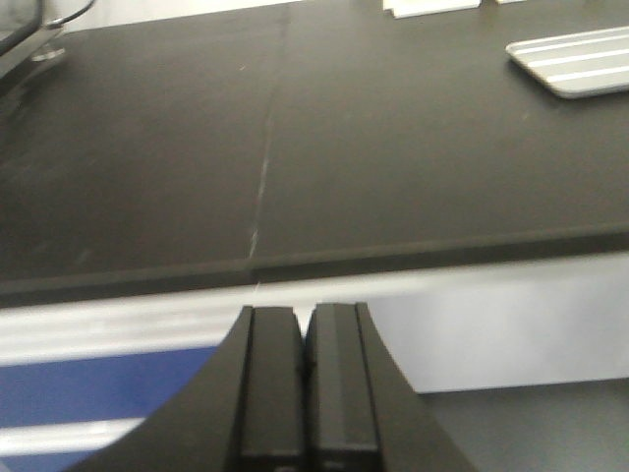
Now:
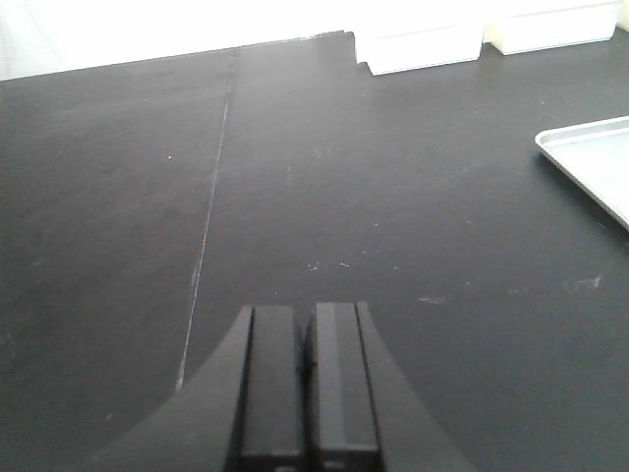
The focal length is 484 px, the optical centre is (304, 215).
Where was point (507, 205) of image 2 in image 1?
[478, 85]
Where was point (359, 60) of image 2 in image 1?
[385, 7]
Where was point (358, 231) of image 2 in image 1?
[375, 100]
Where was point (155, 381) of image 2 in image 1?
[247, 163]
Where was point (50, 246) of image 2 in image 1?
[167, 112]
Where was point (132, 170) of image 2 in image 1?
[215, 75]
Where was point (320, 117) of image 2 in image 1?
[354, 43]
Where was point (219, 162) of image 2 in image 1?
[279, 70]
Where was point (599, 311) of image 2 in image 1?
[520, 129]
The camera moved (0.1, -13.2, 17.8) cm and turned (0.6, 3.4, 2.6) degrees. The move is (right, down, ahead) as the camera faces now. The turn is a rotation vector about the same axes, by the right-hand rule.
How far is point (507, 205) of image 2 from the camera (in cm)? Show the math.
Match in image 1: (478, 85)
Lens distortion: small
With the camera's turn undone = (478, 85) rotated by (-0.6, -3.4, -2.6) degrees = (440, 86)
Shift in y = 86 − 205 = -119 px
Pixels from centre = 86 − 215 = -129 px
Depth = (focal length × move down − pixels from centre × move ahead) / shift = (484 × (-13.2) − (-129) × 17.8) / (-119) = (-6388.8 − (-2296.2)) / (-119) = -4092.6 / (-119) = 34.4 cm
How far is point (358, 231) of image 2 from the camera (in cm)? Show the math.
Match in image 1: (375, 100)
Lens distortion: small
With the camera's turn undone = (375, 100) rotated by (-0.6, -3.4, -2.6) degrees = (341, 104)
Shift in y = 104 − 231 = -127 px
Pixels from centre = 104 − 215 = -111 px
Depth = (focal length × move down − pixels from centre × move ahead) / shift = (484 × (-13.2) − (-111) × 17.8) / (-127) = (-6388.8 − (-1975.8)) / (-127) = -4413 / (-127) = 34.7 cm
